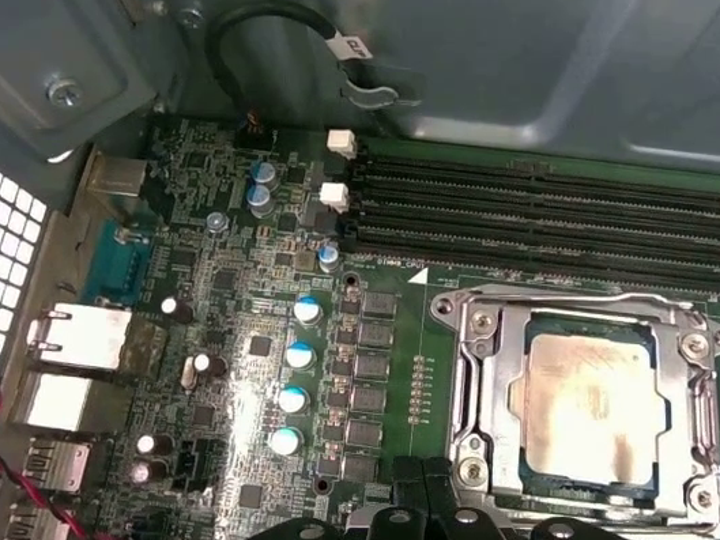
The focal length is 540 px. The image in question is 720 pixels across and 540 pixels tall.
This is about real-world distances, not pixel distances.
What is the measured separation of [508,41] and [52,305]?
151 millimetres

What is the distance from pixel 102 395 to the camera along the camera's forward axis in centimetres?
15.6

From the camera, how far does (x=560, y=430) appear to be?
16.0 centimetres

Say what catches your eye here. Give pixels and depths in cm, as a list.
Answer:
- cpu cover (696, 404): 16.3 cm

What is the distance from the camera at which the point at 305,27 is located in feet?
0.511

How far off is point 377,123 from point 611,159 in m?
0.088

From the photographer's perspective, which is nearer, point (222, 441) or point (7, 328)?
point (7, 328)

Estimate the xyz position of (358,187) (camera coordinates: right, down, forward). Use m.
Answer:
(0.000, -0.028, 0.183)

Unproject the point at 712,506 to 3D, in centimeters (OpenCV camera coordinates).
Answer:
(10.5, 7.0, 15.3)

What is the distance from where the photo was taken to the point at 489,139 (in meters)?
0.198

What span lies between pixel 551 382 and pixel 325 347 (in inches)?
2.85

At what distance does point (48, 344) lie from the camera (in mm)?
150

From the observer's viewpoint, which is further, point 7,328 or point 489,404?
point 489,404

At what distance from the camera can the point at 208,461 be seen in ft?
0.552

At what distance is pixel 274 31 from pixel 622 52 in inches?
3.91

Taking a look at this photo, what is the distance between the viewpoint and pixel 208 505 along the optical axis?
164mm

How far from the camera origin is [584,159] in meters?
0.195

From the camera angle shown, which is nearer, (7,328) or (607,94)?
(7,328)
